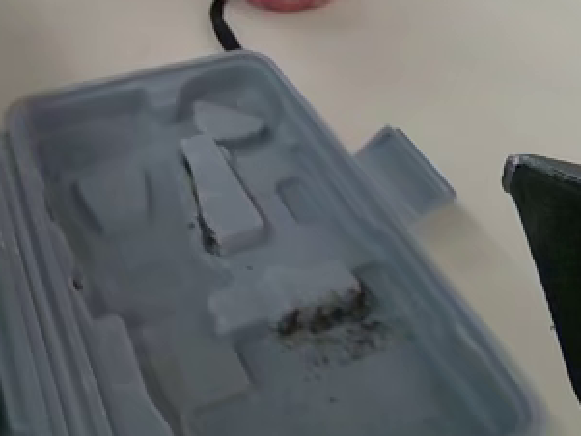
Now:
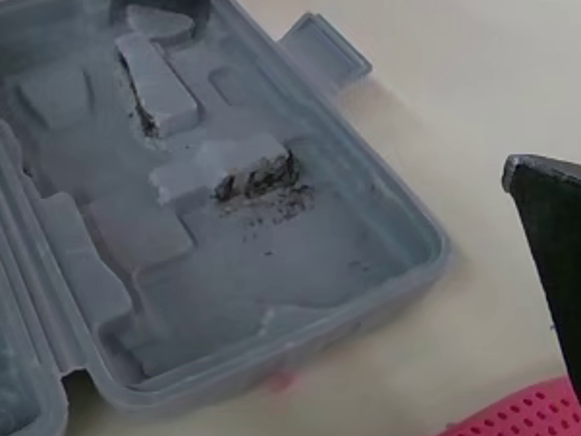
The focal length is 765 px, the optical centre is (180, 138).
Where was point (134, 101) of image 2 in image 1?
[195, 210]
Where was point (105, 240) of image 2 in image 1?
[155, 372]
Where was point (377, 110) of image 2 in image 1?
[457, 238]
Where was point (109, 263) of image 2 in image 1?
[157, 400]
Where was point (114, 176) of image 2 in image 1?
[170, 297]
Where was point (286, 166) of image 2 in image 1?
[357, 301]
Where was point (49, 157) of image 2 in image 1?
[102, 269]
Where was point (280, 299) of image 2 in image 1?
out of view
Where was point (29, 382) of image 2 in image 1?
out of view
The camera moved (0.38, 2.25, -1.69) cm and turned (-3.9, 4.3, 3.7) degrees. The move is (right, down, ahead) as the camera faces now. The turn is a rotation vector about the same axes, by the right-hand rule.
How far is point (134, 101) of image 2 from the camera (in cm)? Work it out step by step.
In image 1: (195, 210)
Lens distortion: small
Without the rotation = (195, 210) rotated by (3.9, -4.3, -3.7) degrees = (141, 159)
Disparity in y = 159 - 101 = 58 px
Pixels from centre = 159 - 138 = 21 px
Depth = (focal length × move down - pixels from centre × move ahead) / disparity = (765 × 2.25 - 21 × (-1.69)) / 58 = (1721.25 - (-35.49)) / 58 = 1756.74 / 58 = 30.3 cm
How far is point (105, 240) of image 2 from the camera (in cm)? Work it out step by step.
In image 1: (155, 372)
Lens distortion: small
Without the rotation = (155, 372) rotated by (3.9, -4.3, -3.7) degrees = (112, 320)
Disparity in y = 320 - 240 = 80 px
Pixels from centre = 320 - 138 = 182 px
Depth = (focal length × move down - pixels from centre × move ahead) / disparity = (765 × 2.25 - 182 × (-1.69)) / 80 = (1721.25 - (-307.58)) / 80 = 2028.83 / 80 = 25.4 cm
